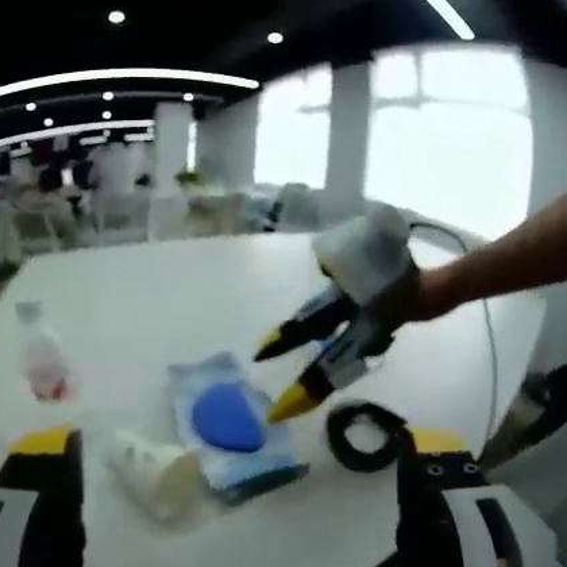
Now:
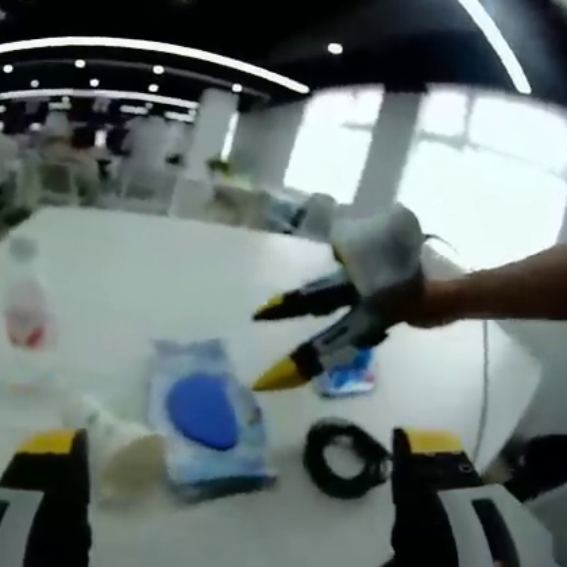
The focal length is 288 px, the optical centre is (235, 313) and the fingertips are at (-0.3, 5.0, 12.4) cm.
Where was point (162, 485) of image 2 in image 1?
[205, 494]
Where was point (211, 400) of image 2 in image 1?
[232, 408]
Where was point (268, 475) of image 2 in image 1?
[299, 465]
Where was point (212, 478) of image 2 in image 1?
[248, 478]
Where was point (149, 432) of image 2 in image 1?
[182, 450]
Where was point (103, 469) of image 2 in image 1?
[150, 491]
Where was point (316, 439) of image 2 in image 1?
[337, 423]
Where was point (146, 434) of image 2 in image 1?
[180, 452]
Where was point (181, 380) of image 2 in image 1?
[201, 396]
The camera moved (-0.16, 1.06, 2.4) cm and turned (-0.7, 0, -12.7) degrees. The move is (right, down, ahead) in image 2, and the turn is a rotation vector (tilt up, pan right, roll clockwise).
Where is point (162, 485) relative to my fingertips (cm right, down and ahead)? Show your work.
Match in image 1: (205, 494)
Lens distortion: too large to triangulate
Depth ≈ 22.4 cm
Right of the camera ≈ -6.7 cm
Down from the camera ≈ 15.9 cm
Offset = (right, down, depth) - fingertips = (-6.7, 15.9, 22.4) - (-0.3, 5.0, 12.4) = (-6.4, 10.9, 10.0) cm
Between the fingers? no
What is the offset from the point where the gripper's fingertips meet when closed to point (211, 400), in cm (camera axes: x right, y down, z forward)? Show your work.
Match in image 1: (232, 408)
Lens distortion: small
Corrected for the turn = (232, 408) rotated by (0.7, 0, 12.7) degrees = (212, 401)
Parallax in x = 212 - 211 = 1 px, too small to triangulate
Depth ≈ 32.1 cm
Right of the camera ≈ -2.8 cm
Down from the camera ≈ 10.1 cm
Offset = (right, down, depth) - fingertips = (-2.8, 10.1, 32.1) - (-0.3, 5.0, 12.4) = (-2.5, 5.1, 19.7) cm
Between the fingers? no
